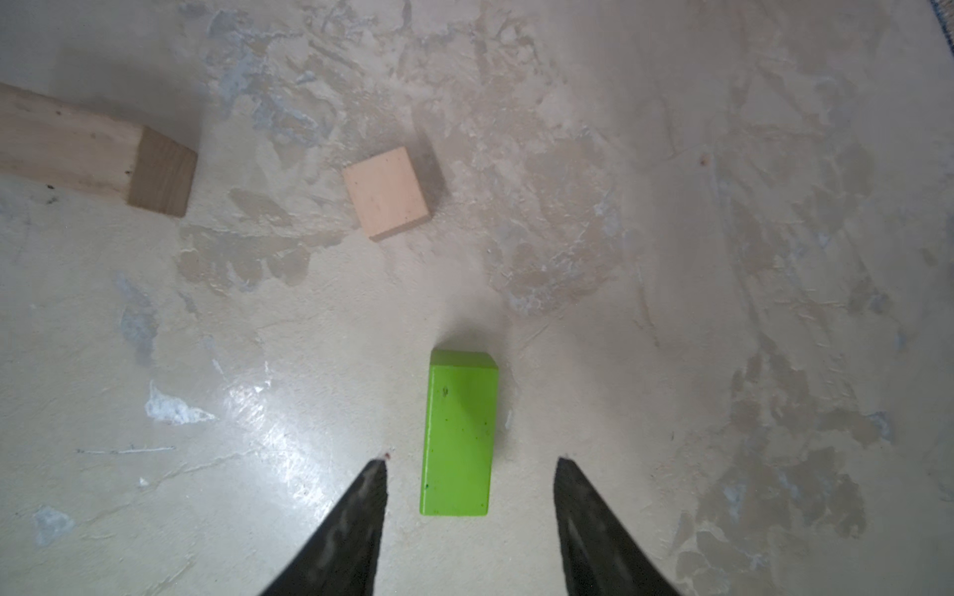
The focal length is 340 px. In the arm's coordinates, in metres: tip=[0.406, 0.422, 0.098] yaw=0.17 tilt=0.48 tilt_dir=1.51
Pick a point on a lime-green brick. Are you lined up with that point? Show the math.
Lime-green brick: pixel (458, 433)
Spot straight below the gripper: (454, 420)
Gap right in the picture ≈ 0.002 m
Gap up in the picture ≈ -0.005 m
Picture right, in the arm's axes = (cos(yaw), sin(yaw)) = (cos(0.17), sin(0.17)) = (0.986, 0.169)
Picture up, in the arm's axes = (-sin(yaw), cos(yaw)) = (-0.169, 0.986)
Move = gap right * picture right + gap up * picture up = 0.002 * (0.986, 0.169) + (-0.005) * (-0.169, 0.986) = (0.003, -0.005) m
Goal = tip + move = (0.406, 0.422) + (0.003, -0.005) = (0.409, 0.417) m
Length of the move = sqrt(0.003^2 + (-0.005)^2) = 0.006 m
Lined up (within 0.02 m)? 0.006 < 0.02, so yes
